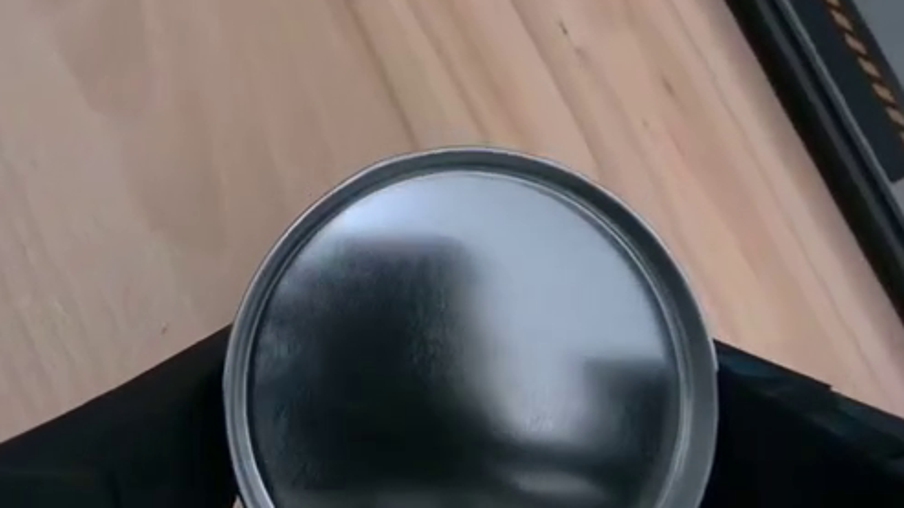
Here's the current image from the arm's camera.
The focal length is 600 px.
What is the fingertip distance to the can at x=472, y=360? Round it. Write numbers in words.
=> three centimetres
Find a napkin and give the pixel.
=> napkin not visible
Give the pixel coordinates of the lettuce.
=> no lettuce visible
